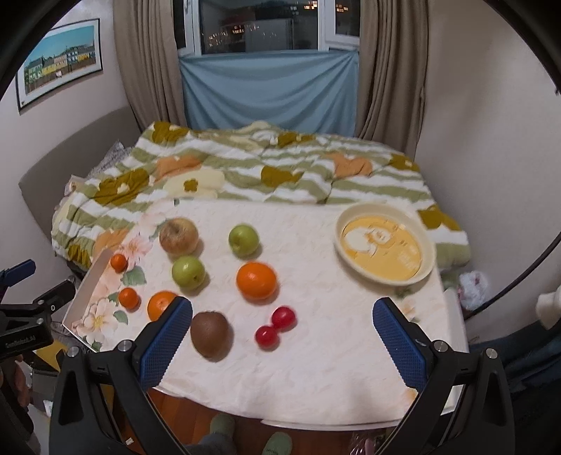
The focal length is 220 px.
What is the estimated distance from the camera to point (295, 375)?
0.761 ft

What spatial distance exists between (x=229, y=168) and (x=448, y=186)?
109.4cm

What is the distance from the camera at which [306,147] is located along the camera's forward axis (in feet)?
3.555

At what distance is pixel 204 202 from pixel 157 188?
1.792ft

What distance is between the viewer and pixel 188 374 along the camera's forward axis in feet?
0.741

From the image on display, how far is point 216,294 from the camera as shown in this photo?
0.317m

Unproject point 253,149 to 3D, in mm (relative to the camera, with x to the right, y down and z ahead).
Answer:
(-146, -479, 1071)

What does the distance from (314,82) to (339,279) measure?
4.795 ft

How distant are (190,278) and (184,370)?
0.447ft

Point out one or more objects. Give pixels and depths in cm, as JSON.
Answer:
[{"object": "brown kiwi", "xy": [211, 335], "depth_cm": 23.4}, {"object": "white flowered tablecloth", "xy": [315, 350], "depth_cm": 25.4}, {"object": "cream bowl", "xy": [385, 245], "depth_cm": 36.8}, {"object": "reddish apple", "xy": [178, 235], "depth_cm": 33.3}, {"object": "green striped flowered quilt", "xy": [245, 168], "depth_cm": 89.4}, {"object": "blue cloth", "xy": [270, 90], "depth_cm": 128.2}]

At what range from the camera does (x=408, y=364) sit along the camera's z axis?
6.6 cm

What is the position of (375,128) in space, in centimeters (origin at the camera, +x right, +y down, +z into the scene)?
(64.4, -75.7, 122.5)

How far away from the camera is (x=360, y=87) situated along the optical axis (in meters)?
1.070

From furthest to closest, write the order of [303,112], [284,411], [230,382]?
[303,112] → [230,382] → [284,411]

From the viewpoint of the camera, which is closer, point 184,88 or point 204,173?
point 204,173

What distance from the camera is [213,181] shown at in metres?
0.837

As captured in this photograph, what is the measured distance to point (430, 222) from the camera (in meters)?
0.551

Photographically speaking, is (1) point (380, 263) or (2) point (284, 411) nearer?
(2) point (284, 411)
